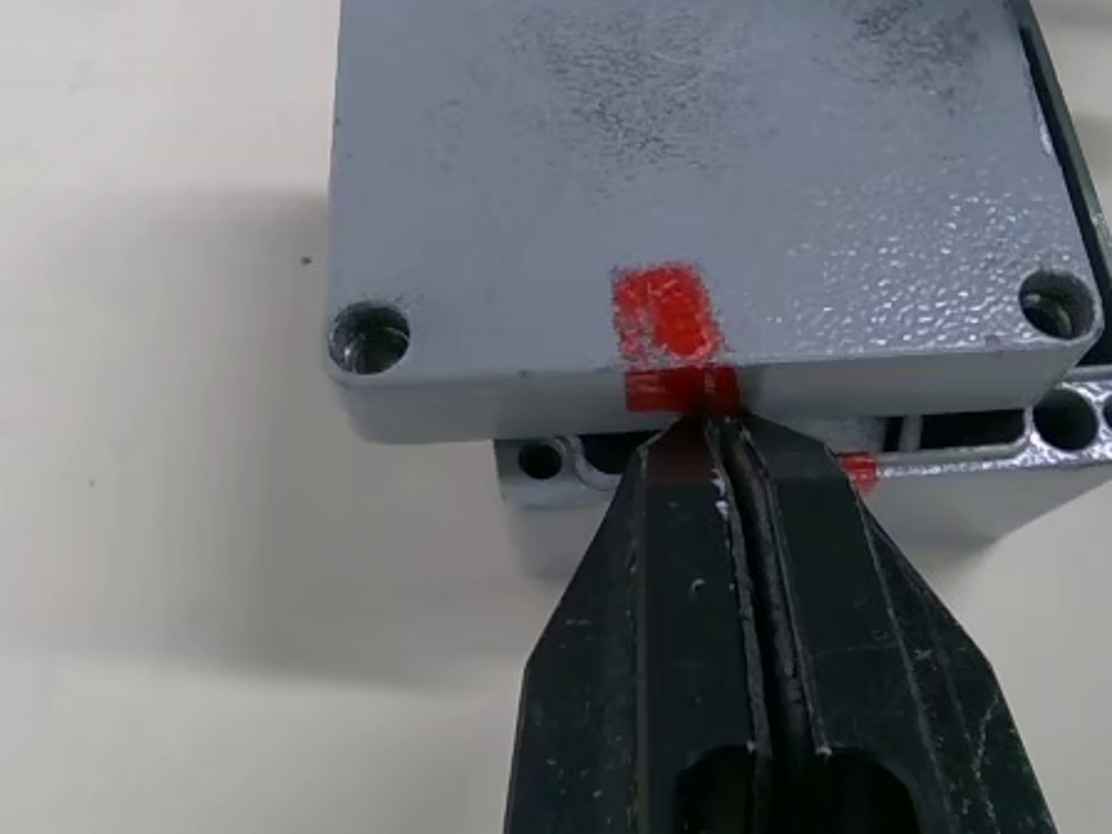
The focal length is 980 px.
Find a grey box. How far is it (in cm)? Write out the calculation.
Position in the image: (728, 63)
Opposite edges: (337, 151), (1041, 115)
Apparent size = sqrt((1041 - 337)**2 + (151 - 115)**2) = 705 px
Real size ~ 7.3 cm
Depth = focal length * real size / apparent size = 980 * 7.3 / 705 = 10.1 cm
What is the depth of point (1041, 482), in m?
0.11
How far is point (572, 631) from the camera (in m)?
0.07
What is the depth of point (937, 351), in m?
0.09
